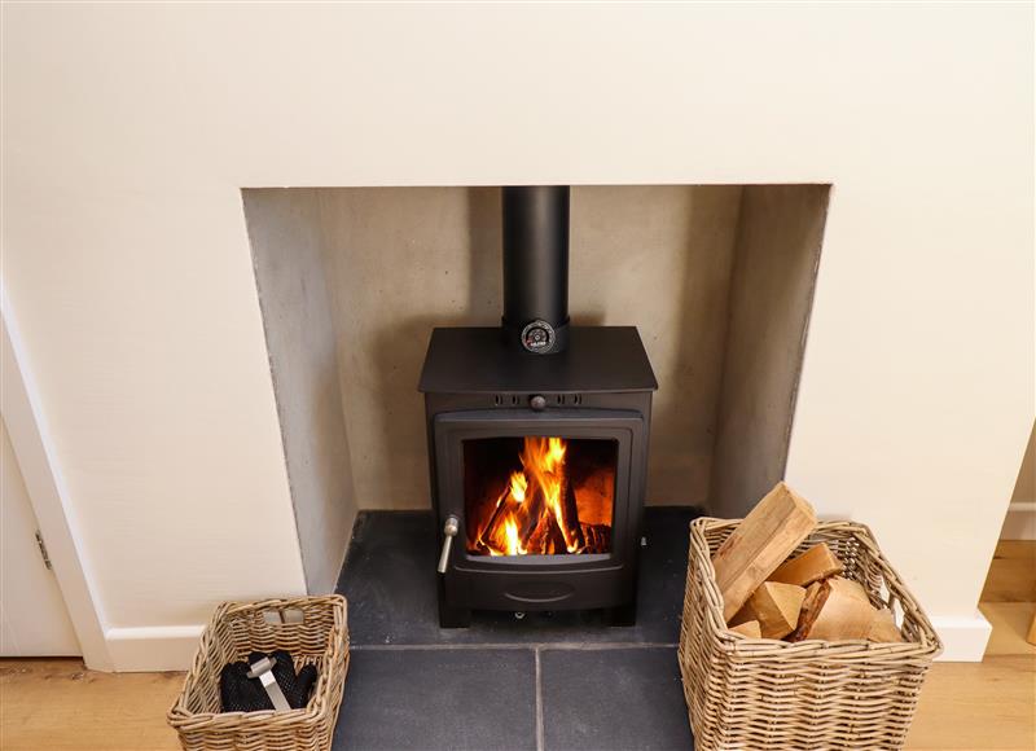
Question: How long would the wood burning stove at (536,439) be if I held it up to a ruler? No need to be exact.
Answer: About 0.7 m.

Question: Do you know how wide the stove flue pipe is? No need to be exact.
Answer: About 0.1 m.

Question: Determine whether the split log at (760,545) or the burning log at (570,515) is closer to the camera.
Answer: The split log.

Question: distance from camera to the wood burning stove at (536,439)? No need to be exact.
Answer: About 1.9 m.

